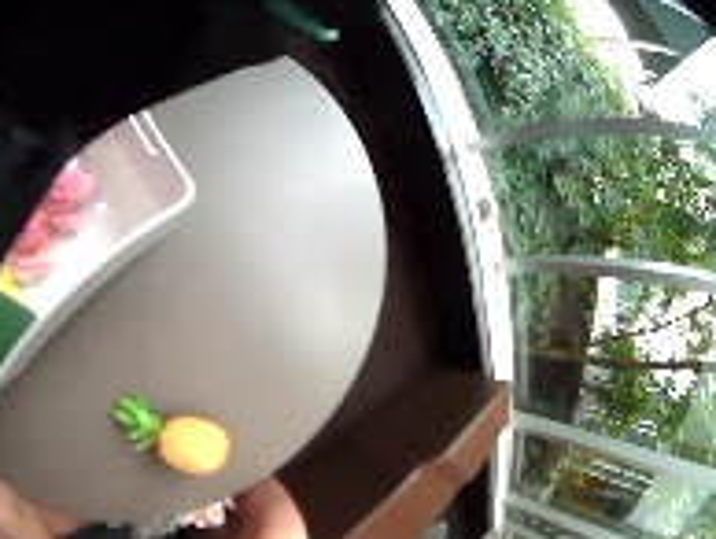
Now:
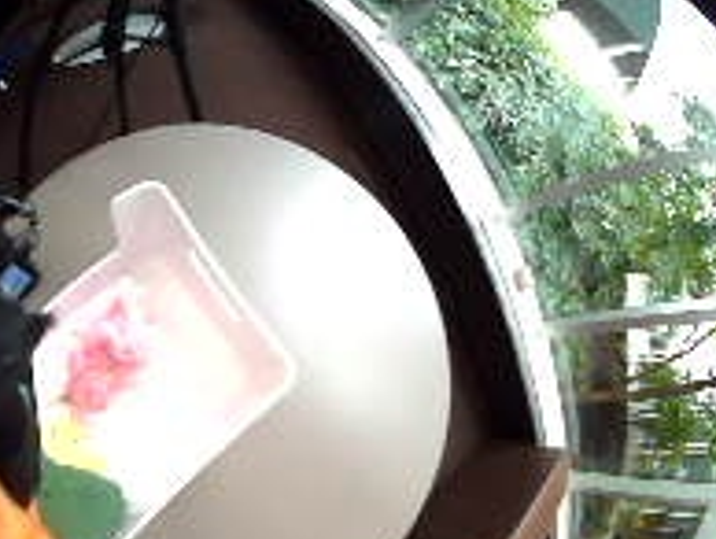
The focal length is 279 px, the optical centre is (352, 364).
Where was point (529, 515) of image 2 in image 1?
[466, 434]
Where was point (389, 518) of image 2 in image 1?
[306, 396]
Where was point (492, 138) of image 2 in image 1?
[483, 78]
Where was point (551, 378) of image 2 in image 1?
[505, 316]
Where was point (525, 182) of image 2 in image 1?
[510, 125]
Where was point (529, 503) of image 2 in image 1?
[466, 423]
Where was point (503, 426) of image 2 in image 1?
[450, 355]
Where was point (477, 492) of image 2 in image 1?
[417, 411]
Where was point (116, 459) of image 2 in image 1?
[39, 300]
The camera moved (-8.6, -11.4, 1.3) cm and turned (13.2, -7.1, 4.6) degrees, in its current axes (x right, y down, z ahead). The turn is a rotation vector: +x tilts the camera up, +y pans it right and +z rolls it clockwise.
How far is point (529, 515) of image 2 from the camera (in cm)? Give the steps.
Same point in image 1: (466, 434)
Lens distortion: too large to triangulate
Depth by eye ≈ 86.5 cm
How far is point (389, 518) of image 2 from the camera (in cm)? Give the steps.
Same point in image 1: (306, 396)
Lens distortion: too large to triangulate
Depth by eye ≈ 50.4 cm
